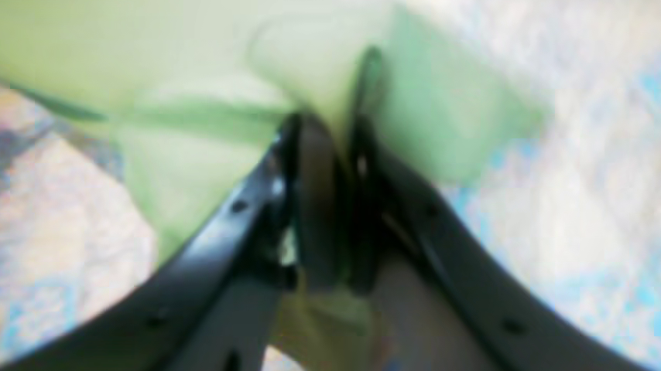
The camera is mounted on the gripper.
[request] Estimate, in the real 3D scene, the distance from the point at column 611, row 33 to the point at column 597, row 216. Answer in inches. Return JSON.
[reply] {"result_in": 8.6}
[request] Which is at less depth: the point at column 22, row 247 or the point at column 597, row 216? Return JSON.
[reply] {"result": "point at column 597, row 216"}
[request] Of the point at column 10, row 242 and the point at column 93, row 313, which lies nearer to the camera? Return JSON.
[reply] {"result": "point at column 93, row 313"}
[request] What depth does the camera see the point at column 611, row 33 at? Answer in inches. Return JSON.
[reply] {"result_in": 17.4}
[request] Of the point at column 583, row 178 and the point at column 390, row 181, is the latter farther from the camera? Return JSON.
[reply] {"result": false}
